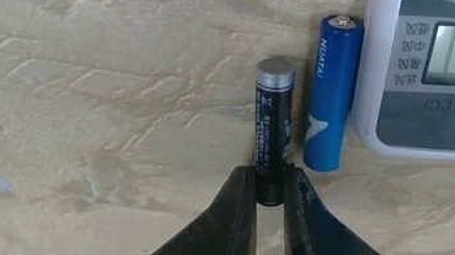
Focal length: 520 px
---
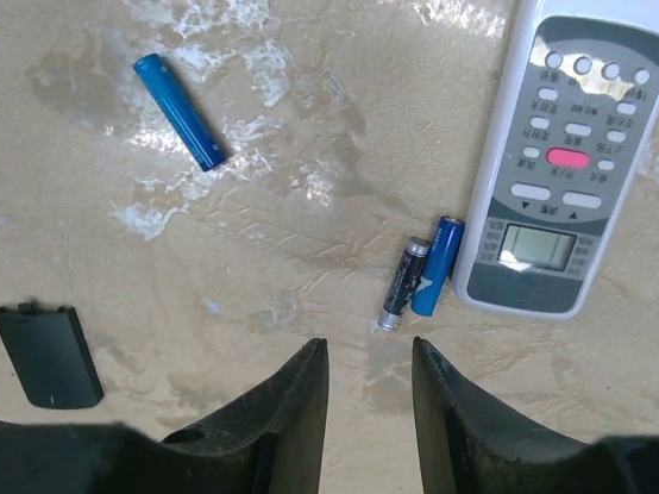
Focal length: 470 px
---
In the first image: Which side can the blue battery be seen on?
right
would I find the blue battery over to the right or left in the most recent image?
left
